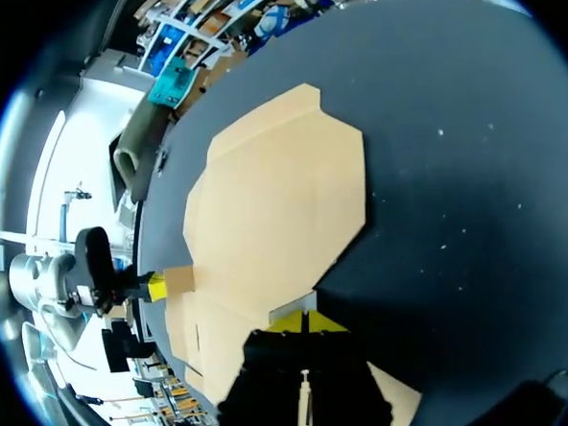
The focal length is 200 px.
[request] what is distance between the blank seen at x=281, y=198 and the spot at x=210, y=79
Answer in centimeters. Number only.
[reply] 181.3
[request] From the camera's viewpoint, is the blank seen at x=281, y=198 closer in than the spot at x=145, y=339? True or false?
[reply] True.
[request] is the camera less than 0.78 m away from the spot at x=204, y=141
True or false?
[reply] True.
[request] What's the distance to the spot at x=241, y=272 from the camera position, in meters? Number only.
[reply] 0.178
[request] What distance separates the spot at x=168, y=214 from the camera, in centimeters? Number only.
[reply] 38.1
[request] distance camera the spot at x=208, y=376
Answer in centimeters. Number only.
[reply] 20.1
